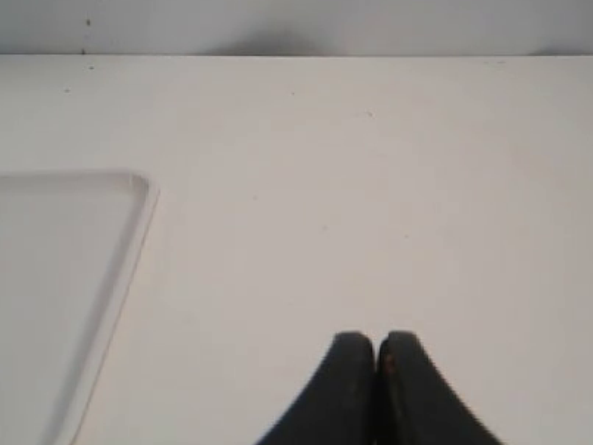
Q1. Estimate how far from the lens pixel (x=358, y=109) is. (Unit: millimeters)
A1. 641 mm

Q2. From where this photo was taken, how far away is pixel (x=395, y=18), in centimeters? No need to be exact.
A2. 73 cm

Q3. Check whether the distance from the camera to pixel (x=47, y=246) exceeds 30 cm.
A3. yes

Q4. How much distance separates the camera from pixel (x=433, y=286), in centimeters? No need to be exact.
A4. 43 cm

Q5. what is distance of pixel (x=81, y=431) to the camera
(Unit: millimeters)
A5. 355 mm

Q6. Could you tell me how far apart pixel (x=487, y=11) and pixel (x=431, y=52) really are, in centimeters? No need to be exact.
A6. 7 cm

